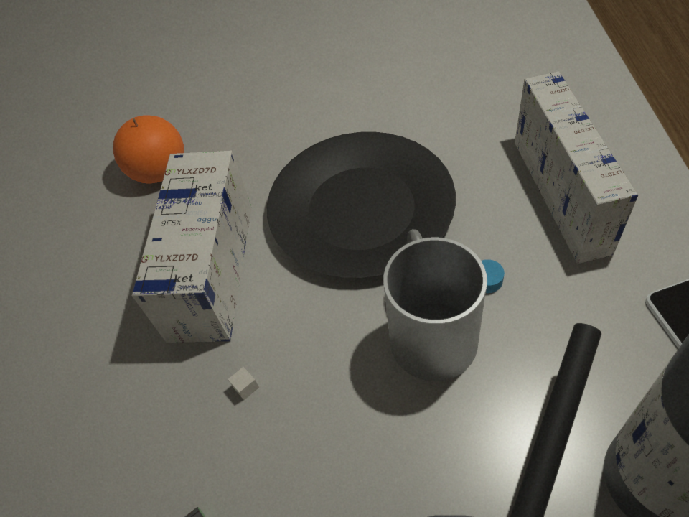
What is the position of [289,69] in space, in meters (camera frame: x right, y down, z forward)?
(-0.074, -0.256, 0.847)

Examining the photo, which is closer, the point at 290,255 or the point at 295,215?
the point at 290,255

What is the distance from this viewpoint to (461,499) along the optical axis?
0.506m

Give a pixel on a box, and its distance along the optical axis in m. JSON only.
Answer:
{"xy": [195, 249], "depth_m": 0.569}

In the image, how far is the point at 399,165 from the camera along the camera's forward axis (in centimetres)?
71.2

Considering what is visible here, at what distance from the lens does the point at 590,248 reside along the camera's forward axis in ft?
1.977

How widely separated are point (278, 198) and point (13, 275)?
1.000ft

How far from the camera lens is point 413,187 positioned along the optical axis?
69.4cm

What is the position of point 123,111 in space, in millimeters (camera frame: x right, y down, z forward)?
(-294, -196, 834)

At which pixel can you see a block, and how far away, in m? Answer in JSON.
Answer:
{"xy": [243, 383], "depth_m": 0.567}

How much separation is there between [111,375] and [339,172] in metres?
0.327

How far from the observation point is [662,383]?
38.5 centimetres

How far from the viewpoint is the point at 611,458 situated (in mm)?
488

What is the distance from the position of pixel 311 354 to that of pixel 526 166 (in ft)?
1.061

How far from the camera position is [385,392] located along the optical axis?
56.6 cm

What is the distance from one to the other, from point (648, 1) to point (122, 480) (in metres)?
2.218

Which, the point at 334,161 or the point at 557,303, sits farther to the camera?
the point at 334,161

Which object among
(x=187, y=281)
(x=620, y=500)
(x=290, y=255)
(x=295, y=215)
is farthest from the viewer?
(x=295, y=215)

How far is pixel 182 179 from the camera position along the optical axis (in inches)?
24.47
